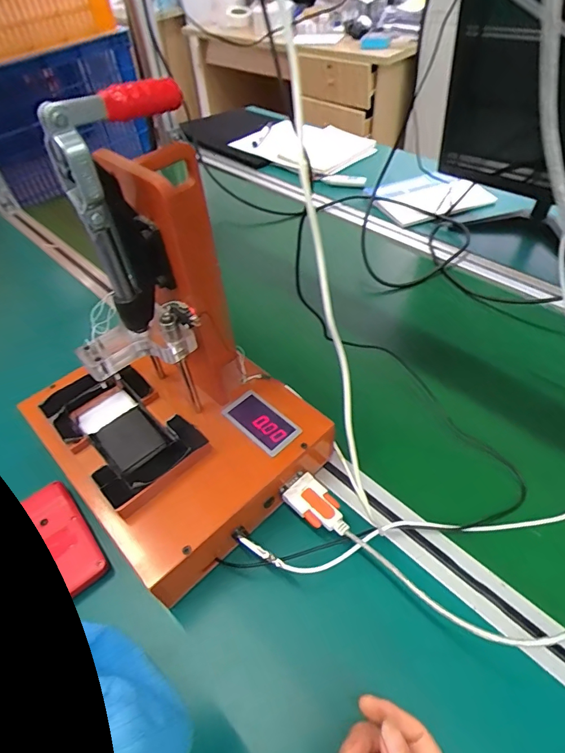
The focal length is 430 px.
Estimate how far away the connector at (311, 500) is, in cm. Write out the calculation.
Endpoints: (291, 484), (345, 534)
Real size ≈ 7.0 cm
Apparent size = sqrt((345 - 291)^2 + (534 - 484)^2) = 74 px
Depth = focal length * real size / apparent size = 430 * 7.0 / 74 = 40.7 cm
